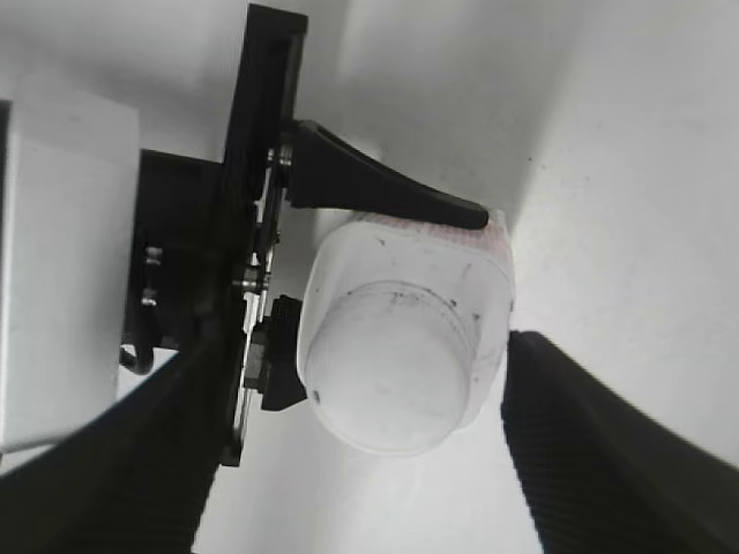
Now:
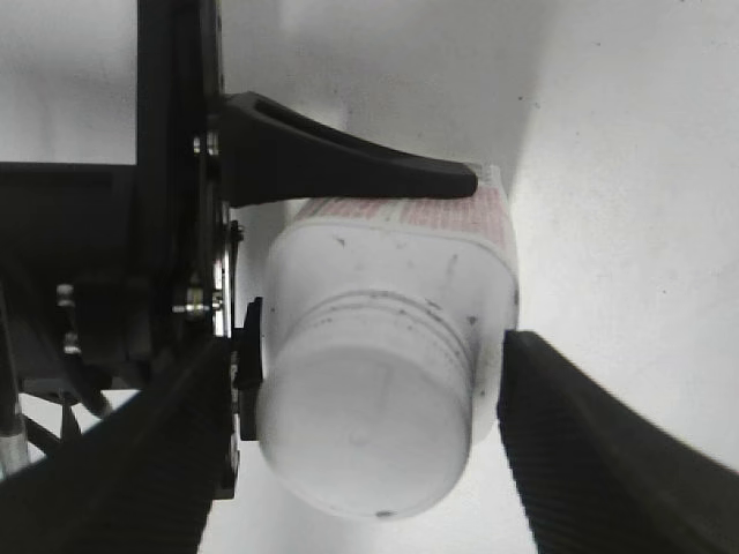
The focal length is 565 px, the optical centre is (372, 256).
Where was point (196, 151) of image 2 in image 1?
[269, 159]
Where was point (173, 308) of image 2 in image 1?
[232, 282]
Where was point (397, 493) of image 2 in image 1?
[406, 435]
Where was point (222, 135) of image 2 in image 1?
[293, 149]
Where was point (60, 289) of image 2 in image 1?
[149, 250]
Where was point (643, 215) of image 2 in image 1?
[620, 270]
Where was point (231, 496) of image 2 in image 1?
[236, 465]
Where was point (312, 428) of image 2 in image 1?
[348, 375]
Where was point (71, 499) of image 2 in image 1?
on the gripper
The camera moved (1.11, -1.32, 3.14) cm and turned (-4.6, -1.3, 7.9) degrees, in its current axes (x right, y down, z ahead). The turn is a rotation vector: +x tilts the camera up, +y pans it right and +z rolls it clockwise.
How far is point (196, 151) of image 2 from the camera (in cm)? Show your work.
In image 1: (269, 159)
Lens distortion: small
Without the rotation = (269, 159) rotated by (4.6, 1.3, -7.9) degrees = (265, 127)
Shift in x = 265 - 196 = 69 px
Pixels from centre = 265 - 372 = -107 px
Depth = (focal length * move right - pixels from centre * move ahead) / shift = (565 * 1.11 - (-107) * 3.14) / 69 = (627.15 - (-335.98)) / 69 = 963.13 / 69 = 14.0 cm
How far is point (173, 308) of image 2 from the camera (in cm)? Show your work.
In image 1: (232, 282)
Lens distortion: small
Without the rotation = (232, 282) rotated by (4.6, 1.3, -7.9) degrees = (247, 255)
Shift in x = 247 - 173 = 74 px
Pixels from centre = 247 - 372 = -125 px
Depth = (focal length * move right - pixels from centre * move ahead) / shift = (565 * 1.11 - (-125) * 3.14) / 74 = (627.15 - (-392.5)) / 74 = 1019.65 / 74 = 13.8 cm
